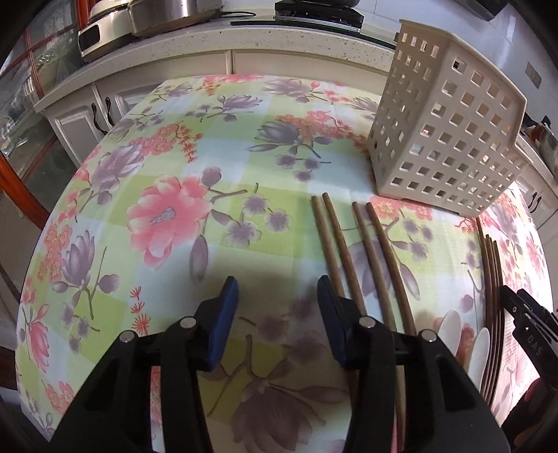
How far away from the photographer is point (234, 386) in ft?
0.321

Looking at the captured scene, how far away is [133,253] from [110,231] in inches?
1.51

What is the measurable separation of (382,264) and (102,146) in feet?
1.150

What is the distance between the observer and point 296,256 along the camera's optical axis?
0.142m

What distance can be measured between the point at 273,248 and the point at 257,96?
0.232 m

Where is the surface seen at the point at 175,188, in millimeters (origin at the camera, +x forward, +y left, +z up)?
(168, 88, 35)

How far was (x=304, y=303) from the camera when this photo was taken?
0.126m

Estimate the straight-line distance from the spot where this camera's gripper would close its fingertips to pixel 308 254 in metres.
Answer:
0.030

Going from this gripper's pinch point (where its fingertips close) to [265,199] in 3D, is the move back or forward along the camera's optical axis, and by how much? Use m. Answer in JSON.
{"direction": "forward", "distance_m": 0.034}

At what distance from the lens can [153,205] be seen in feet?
0.518

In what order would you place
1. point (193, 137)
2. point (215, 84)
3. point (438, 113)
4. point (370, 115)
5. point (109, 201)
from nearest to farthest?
point (438, 113)
point (109, 201)
point (193, 137)
point (370, 115)
point (215, 84)

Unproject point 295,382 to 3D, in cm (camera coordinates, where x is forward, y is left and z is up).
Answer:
(10.1, -1.0, -8.8)

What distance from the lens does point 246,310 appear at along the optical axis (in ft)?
0.401

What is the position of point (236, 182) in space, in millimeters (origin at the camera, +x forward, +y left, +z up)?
(172, 34, 39)

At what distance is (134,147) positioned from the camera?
7.83 inches

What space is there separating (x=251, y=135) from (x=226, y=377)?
211mm

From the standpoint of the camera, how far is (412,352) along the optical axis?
62 mm

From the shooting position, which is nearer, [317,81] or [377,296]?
[377,296]

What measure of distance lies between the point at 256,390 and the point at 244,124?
0.242 metres

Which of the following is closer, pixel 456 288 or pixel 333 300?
pixel 333 300

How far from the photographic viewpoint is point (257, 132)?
21.0 centimetres

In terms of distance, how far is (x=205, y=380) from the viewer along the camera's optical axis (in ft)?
0.322

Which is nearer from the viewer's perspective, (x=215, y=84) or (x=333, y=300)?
(x=333, y=300)

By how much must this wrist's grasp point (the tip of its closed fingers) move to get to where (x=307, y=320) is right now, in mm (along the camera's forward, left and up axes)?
(-10, -18, -20)

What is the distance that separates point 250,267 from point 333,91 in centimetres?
30.7

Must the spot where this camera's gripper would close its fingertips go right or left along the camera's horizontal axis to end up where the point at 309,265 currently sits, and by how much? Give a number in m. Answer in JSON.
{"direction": "right", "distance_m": 0.021}

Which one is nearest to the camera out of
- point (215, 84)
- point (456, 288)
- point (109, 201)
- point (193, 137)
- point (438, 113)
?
point (438, 113)
